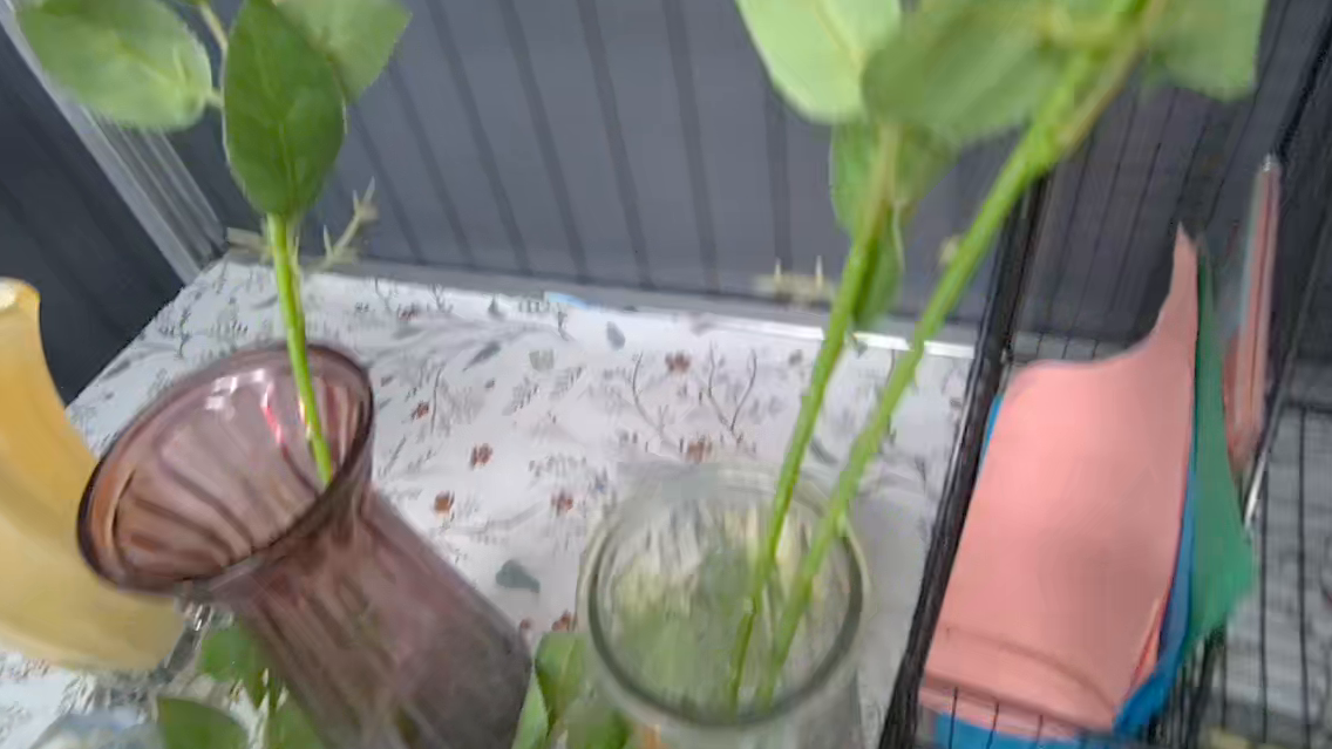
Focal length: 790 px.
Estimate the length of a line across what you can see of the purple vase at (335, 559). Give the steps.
Real size ≈ 19.5 cm
Opposite edges: (153, 404), (517, 714)
Size in pixels = √((517 − 153)² + (714 − 404)²) = 478 px
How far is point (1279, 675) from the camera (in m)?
0.35
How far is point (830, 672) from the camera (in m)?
0.19
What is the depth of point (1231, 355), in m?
0.30
